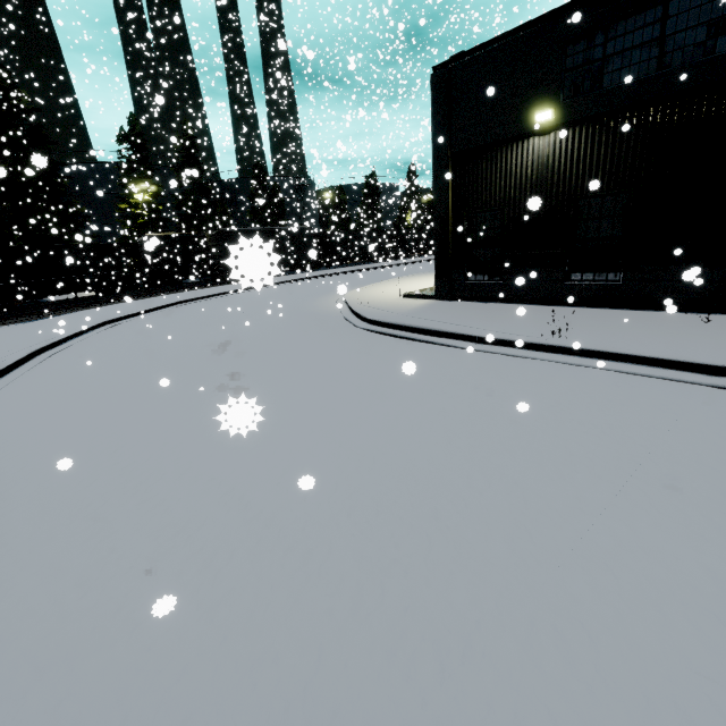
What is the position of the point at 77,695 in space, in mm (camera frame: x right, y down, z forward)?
(-1839, 2146, 2340)

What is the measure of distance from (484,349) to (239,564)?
6927mm

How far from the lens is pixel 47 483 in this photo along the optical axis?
4727mm

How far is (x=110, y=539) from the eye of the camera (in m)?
3.65

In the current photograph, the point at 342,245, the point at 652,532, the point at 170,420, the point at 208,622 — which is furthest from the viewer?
the point at 342,245

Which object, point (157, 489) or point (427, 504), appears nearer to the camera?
point (427, 504)

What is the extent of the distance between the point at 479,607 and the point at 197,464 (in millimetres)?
3791

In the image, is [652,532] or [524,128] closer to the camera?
[652,532]

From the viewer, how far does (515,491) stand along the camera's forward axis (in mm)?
3838

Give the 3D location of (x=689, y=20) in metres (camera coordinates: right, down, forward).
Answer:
(7.45, -7.82, 8.30)

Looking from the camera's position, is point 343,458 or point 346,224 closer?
point 343,458

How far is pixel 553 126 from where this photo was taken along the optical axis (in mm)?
10523

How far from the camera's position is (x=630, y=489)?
375 centimetres

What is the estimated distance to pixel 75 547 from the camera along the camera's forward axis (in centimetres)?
359

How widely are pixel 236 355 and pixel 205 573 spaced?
7.54 meters

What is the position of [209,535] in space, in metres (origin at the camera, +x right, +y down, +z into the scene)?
(-1.52, 1.71, 3.59)

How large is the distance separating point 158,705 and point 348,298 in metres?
15.8

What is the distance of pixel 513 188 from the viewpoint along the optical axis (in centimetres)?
1173

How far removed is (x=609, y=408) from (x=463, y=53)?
39.9 ft

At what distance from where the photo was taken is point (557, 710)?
2074mm

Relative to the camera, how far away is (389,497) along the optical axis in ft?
12.9

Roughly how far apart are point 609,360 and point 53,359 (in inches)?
605

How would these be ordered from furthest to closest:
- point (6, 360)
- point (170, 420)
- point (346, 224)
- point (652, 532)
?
point (346, 224), point (6, 360), point (170, 420), point (652, 532)
